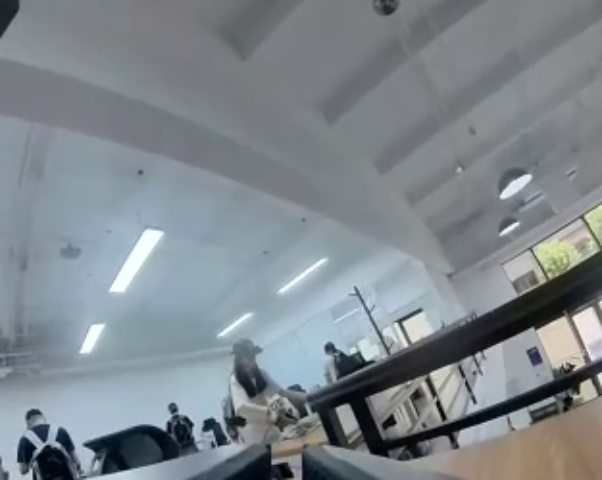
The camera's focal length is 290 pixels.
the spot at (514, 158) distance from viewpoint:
5601 millimeters
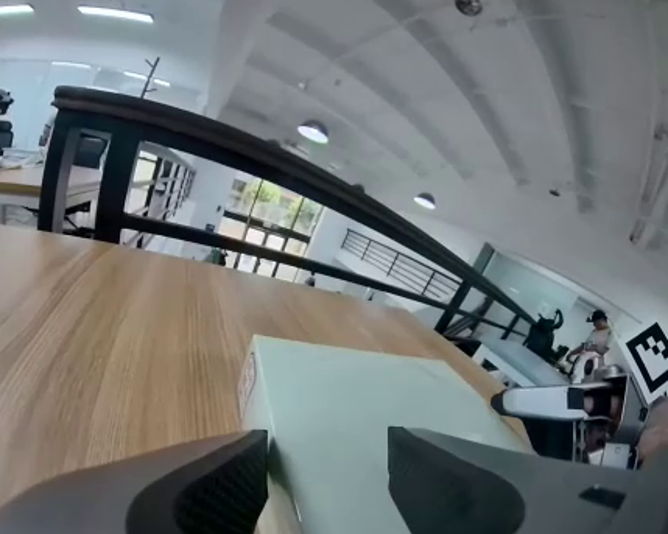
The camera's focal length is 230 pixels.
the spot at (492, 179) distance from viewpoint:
5205 millimeters
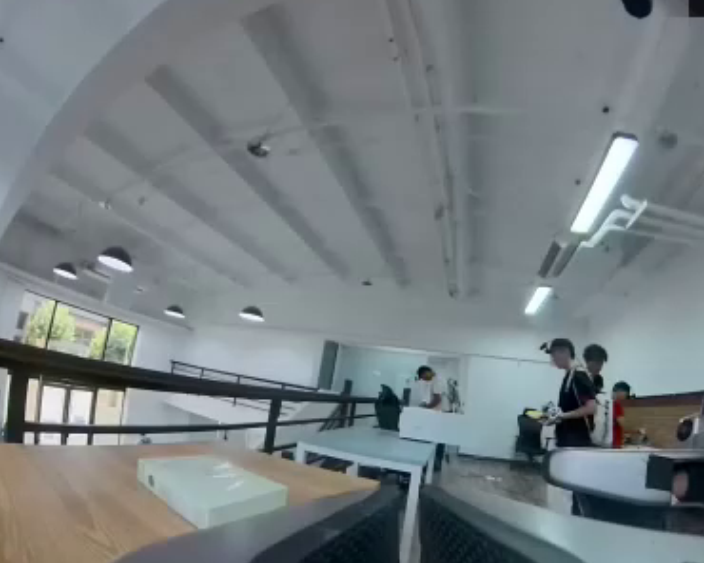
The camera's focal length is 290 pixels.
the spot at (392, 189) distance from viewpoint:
3958 millimeters
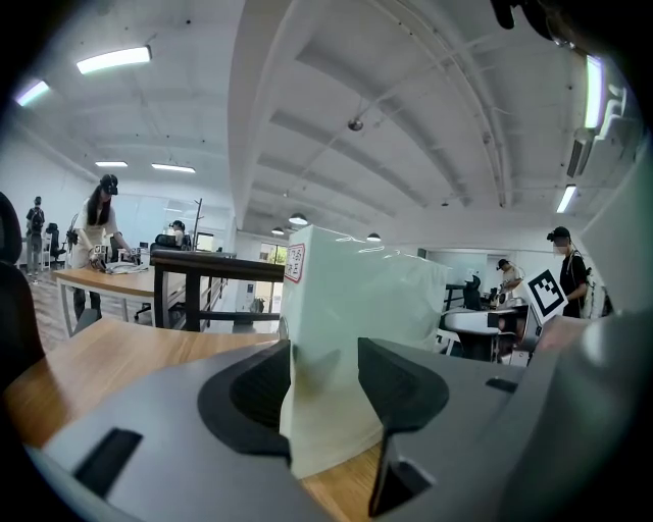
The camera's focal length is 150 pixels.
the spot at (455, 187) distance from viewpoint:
3276 millimeters
